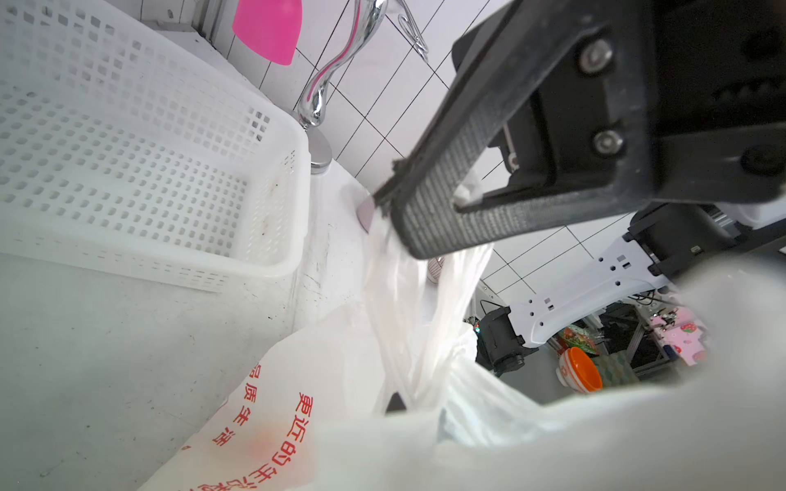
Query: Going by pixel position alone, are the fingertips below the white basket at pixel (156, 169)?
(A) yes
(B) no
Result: (A) yes
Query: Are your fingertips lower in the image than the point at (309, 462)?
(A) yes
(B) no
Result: (B) no
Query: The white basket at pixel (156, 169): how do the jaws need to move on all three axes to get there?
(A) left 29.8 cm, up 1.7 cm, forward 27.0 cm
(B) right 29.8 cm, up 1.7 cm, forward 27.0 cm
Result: (A) left 29.8 cm, up 1.7 cm, forward 27.0 cm
